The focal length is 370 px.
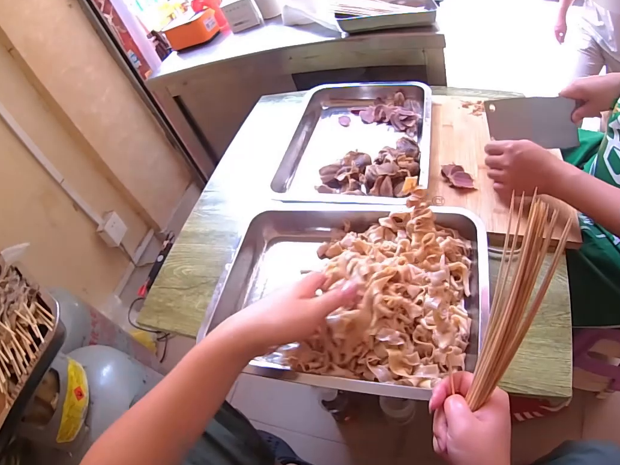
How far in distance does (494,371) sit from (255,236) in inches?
15.18

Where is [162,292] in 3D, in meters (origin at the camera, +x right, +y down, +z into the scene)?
(-0.250, 0.099, 0.586)

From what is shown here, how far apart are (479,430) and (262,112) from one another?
77.1 centimetres

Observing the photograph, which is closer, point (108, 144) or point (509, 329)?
point (509, 329)

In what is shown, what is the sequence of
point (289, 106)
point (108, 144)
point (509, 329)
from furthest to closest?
point (108, 144) > point (289, 106) > point (509, 329)

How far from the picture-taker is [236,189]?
67.2 centimetres

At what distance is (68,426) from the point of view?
1.357 ft

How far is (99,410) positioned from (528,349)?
25.07 inches

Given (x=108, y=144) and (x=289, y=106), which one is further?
(x=108, y=144)

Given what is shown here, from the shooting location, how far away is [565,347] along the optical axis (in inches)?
14.11

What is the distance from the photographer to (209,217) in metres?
0.660

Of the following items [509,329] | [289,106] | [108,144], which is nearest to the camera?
[509,329]

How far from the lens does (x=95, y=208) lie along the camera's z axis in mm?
1053

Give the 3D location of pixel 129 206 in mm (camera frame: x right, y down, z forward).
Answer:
(-627, -103, 1181)

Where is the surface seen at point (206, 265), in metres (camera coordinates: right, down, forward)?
(-0.168, 0.053, 0.583)

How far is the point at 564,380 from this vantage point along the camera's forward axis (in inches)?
13.08

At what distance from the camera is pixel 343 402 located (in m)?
0.749

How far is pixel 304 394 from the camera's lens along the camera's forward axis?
108.0 centimetres

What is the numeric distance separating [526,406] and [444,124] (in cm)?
64.9

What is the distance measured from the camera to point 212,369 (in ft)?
1.033

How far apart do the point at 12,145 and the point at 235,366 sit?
3.096 ft

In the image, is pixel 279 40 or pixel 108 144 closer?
pixel 279 40

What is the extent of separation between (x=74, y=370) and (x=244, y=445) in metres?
0.301
